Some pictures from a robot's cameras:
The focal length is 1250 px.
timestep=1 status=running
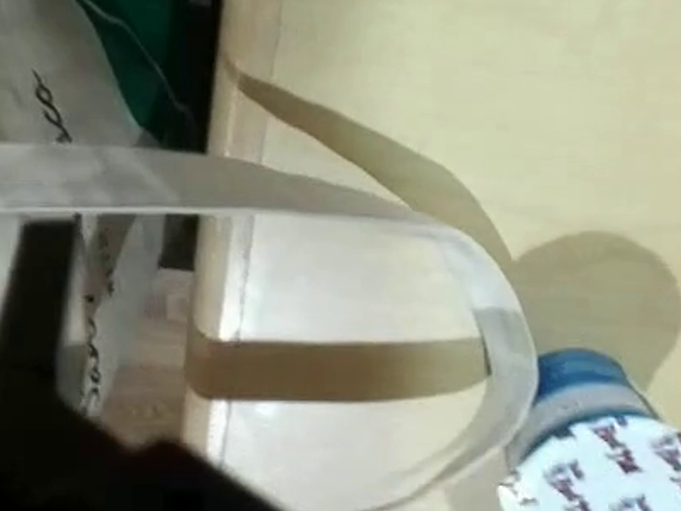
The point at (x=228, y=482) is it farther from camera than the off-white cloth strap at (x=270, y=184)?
No
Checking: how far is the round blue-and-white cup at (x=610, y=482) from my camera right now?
60.5 cm
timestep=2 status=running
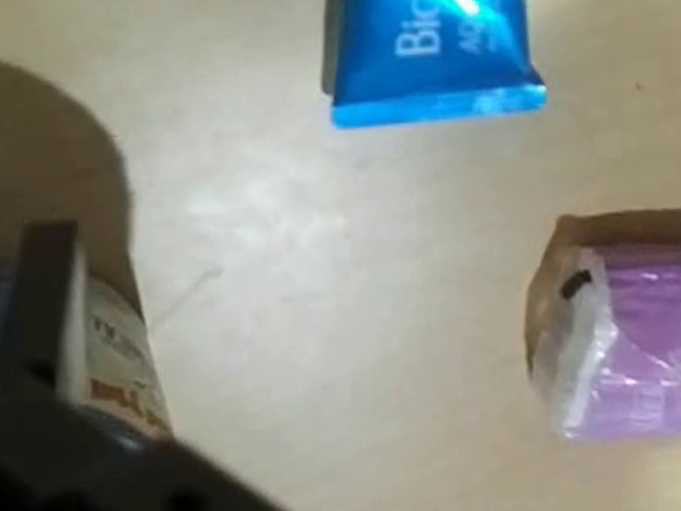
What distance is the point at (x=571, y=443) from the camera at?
42.2 cm
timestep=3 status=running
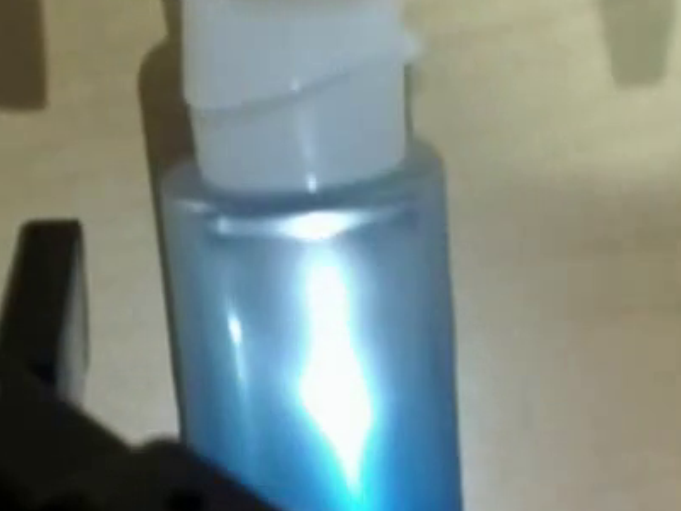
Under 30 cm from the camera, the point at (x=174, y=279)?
Yes
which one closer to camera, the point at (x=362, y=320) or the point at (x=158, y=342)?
The point at (x=362, y=320)
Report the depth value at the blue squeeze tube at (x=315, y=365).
17.4 cm
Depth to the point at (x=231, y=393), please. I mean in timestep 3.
17.7 cm
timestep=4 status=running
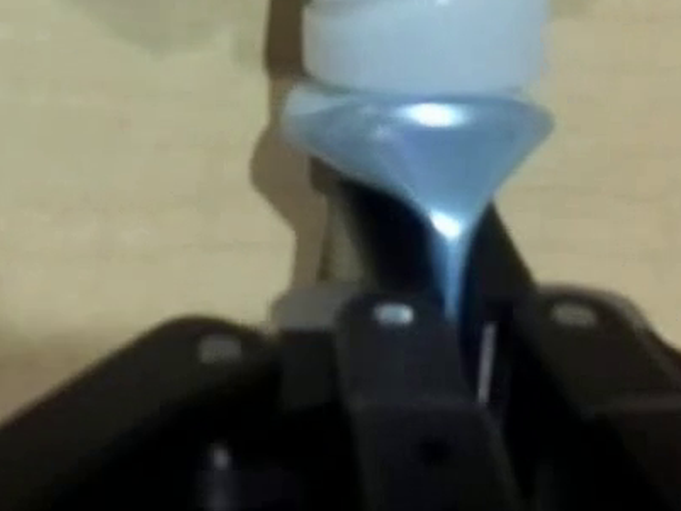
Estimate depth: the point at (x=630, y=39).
19.2 cm
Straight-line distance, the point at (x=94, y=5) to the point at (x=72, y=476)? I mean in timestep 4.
9.0 cm
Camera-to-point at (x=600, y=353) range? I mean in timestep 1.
67.3 cm
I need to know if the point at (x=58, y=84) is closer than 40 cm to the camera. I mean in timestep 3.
Yes
